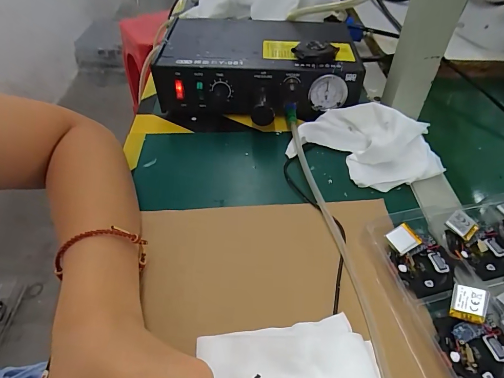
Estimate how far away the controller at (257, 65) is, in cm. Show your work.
Opposite edges: (150, 69), (364, 74)
Physical size ~ 26.8 cm
Size in pixels = sqrt((364 - 150)**2 + (74 - 69)**2) = 214 px
Focal length ~ 320 px
Distance from the camera = focal length * physical size / size in pixels = 320 * 26.8 / 214 = 40.1 cm
